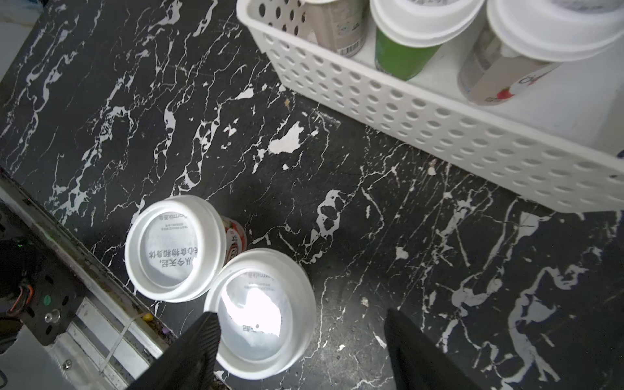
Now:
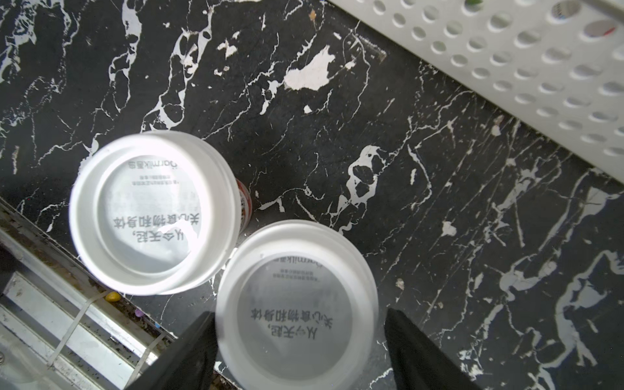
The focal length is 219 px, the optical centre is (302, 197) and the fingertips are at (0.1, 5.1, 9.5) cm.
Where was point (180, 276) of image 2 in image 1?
[184, 288]
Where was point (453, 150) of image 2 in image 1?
[398, 189]
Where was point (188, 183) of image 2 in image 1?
[193, 227]
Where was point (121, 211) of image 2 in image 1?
[153, 247]
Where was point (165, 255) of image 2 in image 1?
[178, 275]
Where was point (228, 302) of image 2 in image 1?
[211, 304]
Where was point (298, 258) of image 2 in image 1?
[259, 274]
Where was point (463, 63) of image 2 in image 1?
[389, 127]
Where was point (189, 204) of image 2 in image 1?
[194, 241]
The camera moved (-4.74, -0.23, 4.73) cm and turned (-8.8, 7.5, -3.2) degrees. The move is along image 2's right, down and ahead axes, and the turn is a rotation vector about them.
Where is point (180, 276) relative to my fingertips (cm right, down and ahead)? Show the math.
Same point in image 1: (184, 288)
Lens distortion: small
Without the rotation = (184, 288) rotated by (8.8, -7.5, 3.2) degrees = (147, 249)
Parallax in x = 147 - 180 = -33 px
Pixels from centre = 147 - 302 = -155 px
Depth = (focal length · move right - pixels from centre · move ahead) / parallax = (219 · (-4.74) - (-155) · 4.73) / (-33) = (-1038.06 - (-733.15)) / (-33) = -304.91 / (-33) = 9.2 cm
Right of the camera ≈ -5.1 cm
Down from the camera ≈ 3.1 cm
From the fingertips = (right, down, depth) - fingertips = (-5.1, 3.1, 9.2) - (0.1, 5.1, 9.5) = (-5.2, -2.0, -0.3) cm
If I closed now, would that point be between the fingertips? no
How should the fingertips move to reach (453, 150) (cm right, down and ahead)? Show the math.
Same point in image 1: (398, 189)
Lens distortion: small
Without the rotation = (398, 189) rotated by (8.8, -7.5, 3.2) degrees = (368, 160)
Parallax in x = 368 - 453 = -85 px
Pixels from centre = 368 - 302 = 66 px
Depth = (focal length · move right - pixels from centre · move ahead) / parallax = (219 · (-4.74) - 66 · 4.73) / (-85) = (-1038.06 - 312.18) / (-85) = -1350.24 / (-85) = 15.9 cm
Right of the camera ≈ 11.0 cm
Down from the camera ≈ -3.2 cm
From the fingertips = (right, down, depth) - fingertips = (11.0, -3.2, 15.9) - (0.1, 5.1, 9.5) = (10.9, -8.3, 6.4) cm
If I closed now, would that point be between the fingertips? no
